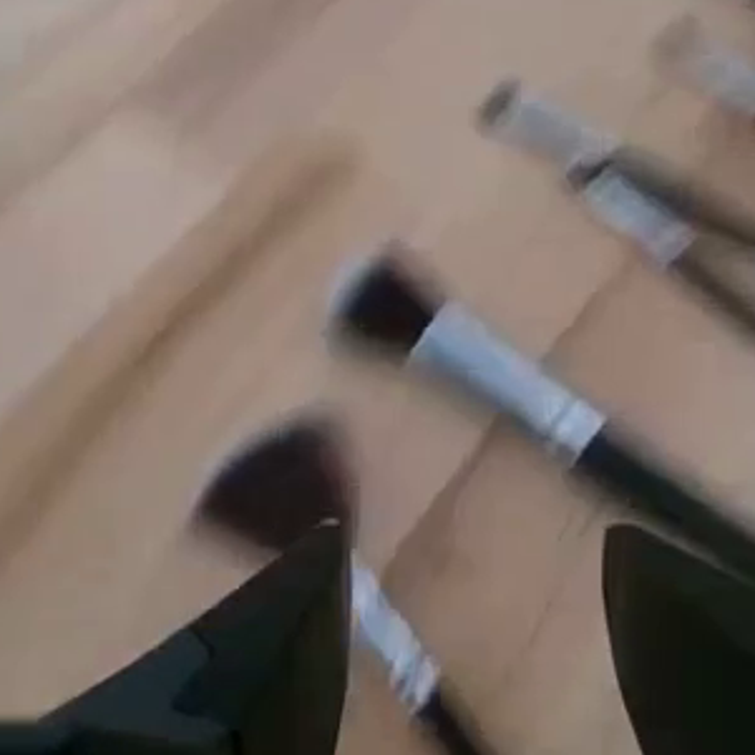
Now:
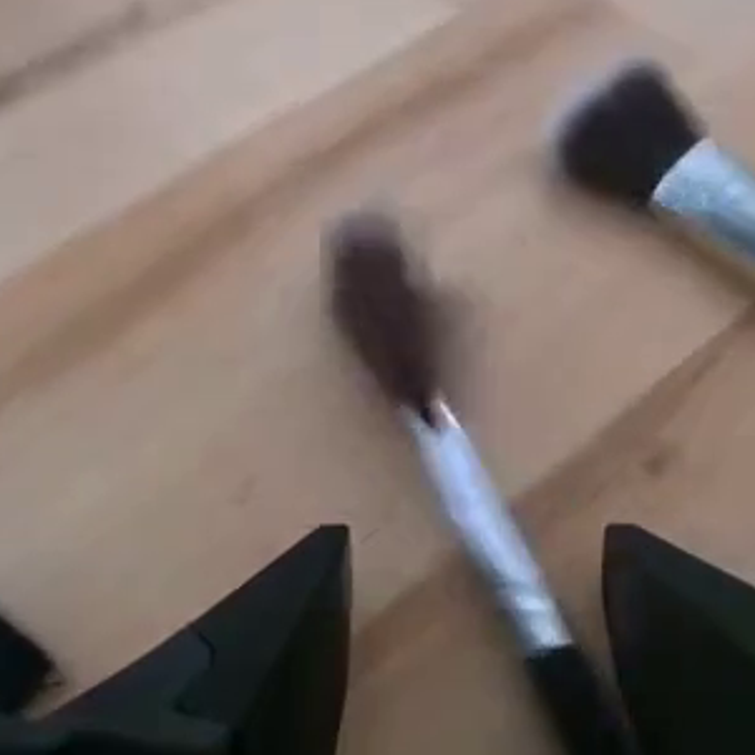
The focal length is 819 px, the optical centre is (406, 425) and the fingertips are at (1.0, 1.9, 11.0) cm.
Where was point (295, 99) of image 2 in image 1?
[112, 295]
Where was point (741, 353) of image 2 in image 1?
[485, 467]
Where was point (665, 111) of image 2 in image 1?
[408, 294]
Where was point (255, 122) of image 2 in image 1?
[85, 318]
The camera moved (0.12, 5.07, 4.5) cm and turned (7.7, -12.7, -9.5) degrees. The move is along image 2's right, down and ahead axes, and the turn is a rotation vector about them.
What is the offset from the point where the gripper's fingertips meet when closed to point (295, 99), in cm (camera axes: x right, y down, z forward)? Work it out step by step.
Same point in image 1: (112, 295)
Lens distortion: small
Without the rotation = (112, 295) rotated by (-7.7, 12.7, 9.5) degrees = (322, 381)
Parallax in y = 381 - 99 = 282 px
Pixels from centre = 381 - 425 = -44 px
Depth = (focal length × move down - pixels from centre × move ahead) / parallax = (819 × 5.07 - (-44) × 4.5) / 282 = (4152.33 - (-198)) / 282 = 4350.33 / 282 = 15.4 cm
Right of the camera = (x - centre x) × depth / focal length = (295 - 406) × 15.4 / 819 = -2.1 cm
Down from the camera = (y - centre y) × depth / focal length = (99 - 425) × 15.4 / 819 = -6.1 cm
From the fingertips = (right, down, depth) - fingertips = (-2.1, -6.1, 15.4) - (1.0, 1.9, 11.0) = (-3.1, -8.0, 4.4) cm
Between the fingers? no
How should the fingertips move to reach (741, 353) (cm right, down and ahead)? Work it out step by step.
Same point in image 1: (485, 467)
Lens distortion: small
Without the rotation = (485, 467) rotated by (-7.7, 12.7, 9.5) degrees = (660, 613)
Parallax in y = 613 - 353 = 260 px
Pixels from centre = 613 - 425 = 188 px
Depth = (focal length × move down - pixels from centre × move ahead) / parallax = (819 × 5.07 - 188 × 4.5) / 260 = (4152.33 - 846) / 260 = 3306.33 / 260 = 12.7 cm
Right of the camera = (x - centre x) × depth / focal length = (741 - 406) × 12.7 / 819 = 5.2 cm
Down from the camera = (y - centre y) × depth / focal length = (353 - 425) × 12.7 / 819 = -1.1 cm
From the fingertips = (right, down, depth) - fingertips = (5.2, -1.1, 12.7) - (1.0, 1.9, 11.0) = (4.2, -3.0, 1.7) cm
Between the fingers? no
